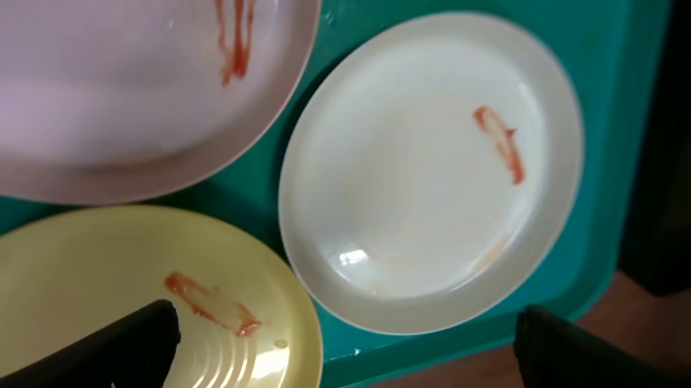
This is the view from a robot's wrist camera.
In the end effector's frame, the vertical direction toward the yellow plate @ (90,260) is down.
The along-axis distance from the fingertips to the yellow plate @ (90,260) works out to 6.7 cm.
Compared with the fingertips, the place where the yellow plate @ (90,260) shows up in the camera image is higher.
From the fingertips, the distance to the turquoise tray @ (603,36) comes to 23.8 cm.
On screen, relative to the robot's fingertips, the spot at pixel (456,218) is higher.
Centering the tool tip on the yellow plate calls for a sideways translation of 12.5 cm left.
